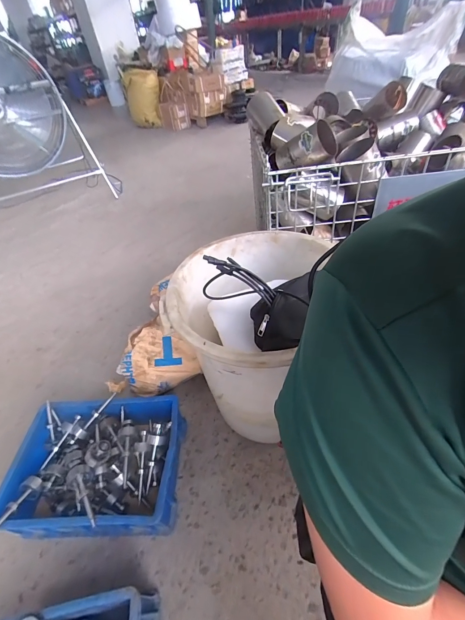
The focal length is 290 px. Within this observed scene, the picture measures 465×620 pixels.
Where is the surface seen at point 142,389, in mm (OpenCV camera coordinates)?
(-277, 245, 922)

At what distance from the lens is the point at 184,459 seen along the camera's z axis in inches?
33.26

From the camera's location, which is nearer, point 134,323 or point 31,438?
point 31,438

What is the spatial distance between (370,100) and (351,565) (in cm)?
119.6

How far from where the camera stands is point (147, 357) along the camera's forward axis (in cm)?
90.8

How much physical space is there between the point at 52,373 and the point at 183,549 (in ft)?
2.533

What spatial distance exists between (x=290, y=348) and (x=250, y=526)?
1.675 feet

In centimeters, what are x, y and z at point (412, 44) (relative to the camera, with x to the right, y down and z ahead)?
(73.5, -108.4, 116.3)

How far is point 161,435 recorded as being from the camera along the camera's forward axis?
76.2 centimetres

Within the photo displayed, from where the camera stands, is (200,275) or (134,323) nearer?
(200,275)

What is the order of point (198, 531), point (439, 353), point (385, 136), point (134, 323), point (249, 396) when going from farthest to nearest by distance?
point (134, 323)
point (385, 136)
point (198, 531)
point (249, 396)
point (439, 353)

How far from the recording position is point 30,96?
1.901 m

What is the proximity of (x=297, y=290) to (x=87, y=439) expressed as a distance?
67.7 centimetres

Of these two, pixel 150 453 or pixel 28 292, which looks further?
pixel 28 292

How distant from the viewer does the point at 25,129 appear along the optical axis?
2.036 m

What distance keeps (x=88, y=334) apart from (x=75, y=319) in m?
0.127

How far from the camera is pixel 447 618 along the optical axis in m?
0.238

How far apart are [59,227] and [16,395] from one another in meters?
1.353

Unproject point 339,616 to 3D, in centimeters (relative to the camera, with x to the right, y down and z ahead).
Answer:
(8.9, 25.4, 25.1)

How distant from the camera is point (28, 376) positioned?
1.126 metres

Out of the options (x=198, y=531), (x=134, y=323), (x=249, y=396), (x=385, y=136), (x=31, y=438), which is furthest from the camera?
(x=134, y=323)

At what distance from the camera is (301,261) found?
2.486ft

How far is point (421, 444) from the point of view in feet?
0.512
